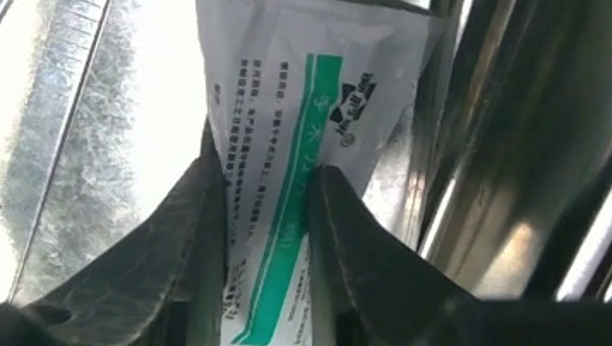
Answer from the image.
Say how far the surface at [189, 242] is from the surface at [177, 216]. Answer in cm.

1.1 cm

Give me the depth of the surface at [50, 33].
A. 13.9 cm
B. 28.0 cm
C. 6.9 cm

A. 13.9 cm

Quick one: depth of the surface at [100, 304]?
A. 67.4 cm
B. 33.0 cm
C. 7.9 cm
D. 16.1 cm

C. 7.9 cm

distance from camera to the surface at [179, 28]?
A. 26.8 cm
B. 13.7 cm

B. 13.7 cm

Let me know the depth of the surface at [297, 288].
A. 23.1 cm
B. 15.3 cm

B. 15.3 cm

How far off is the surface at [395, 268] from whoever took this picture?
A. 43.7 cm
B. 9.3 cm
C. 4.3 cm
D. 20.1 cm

B. 9.3 cm

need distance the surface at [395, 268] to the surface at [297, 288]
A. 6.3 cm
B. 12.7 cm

A. 6.3 cm

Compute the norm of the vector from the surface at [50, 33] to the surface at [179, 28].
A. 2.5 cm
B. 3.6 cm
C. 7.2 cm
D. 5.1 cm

A. 2.5 cm

